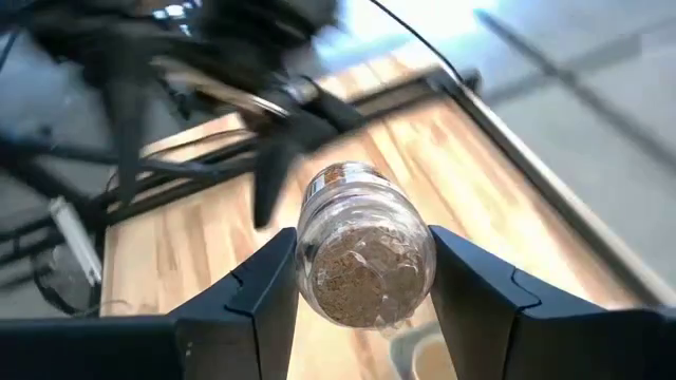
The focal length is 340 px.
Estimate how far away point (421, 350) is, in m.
0.342
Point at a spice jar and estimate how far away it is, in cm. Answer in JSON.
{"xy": [364, 247], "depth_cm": 8.7}
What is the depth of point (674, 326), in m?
0.035
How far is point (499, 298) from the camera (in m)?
0.064
